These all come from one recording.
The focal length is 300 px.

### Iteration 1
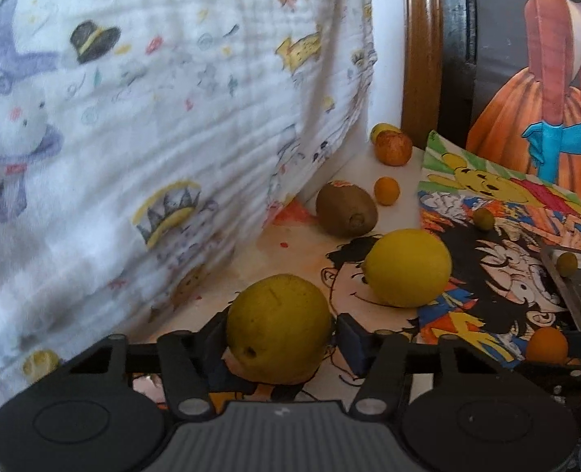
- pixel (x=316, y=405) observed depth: 6.0 cm
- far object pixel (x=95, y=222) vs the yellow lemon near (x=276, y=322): The yellow lemon near (x=276, y=322)
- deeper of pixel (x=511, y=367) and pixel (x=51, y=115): Pixel (x=511, y=367)

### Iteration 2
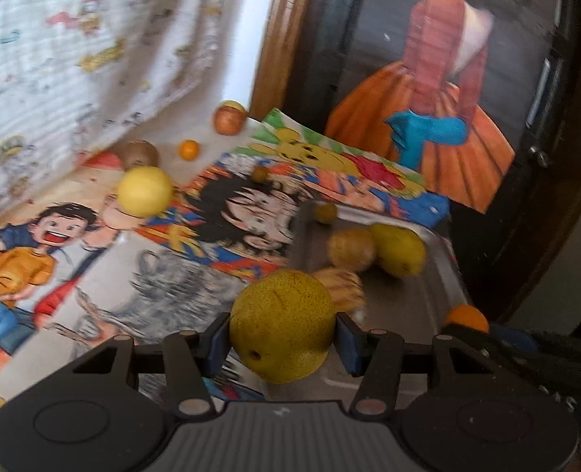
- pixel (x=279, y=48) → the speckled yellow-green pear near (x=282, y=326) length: 63.0 cm
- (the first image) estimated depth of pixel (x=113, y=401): 5.3 cm
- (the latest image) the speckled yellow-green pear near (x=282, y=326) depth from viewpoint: 11.9 cm
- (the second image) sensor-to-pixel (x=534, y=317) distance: 61.1 cm
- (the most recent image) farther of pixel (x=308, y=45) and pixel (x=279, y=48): Pixel (x=308, y=45)
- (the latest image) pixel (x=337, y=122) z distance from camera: 84.0 cm
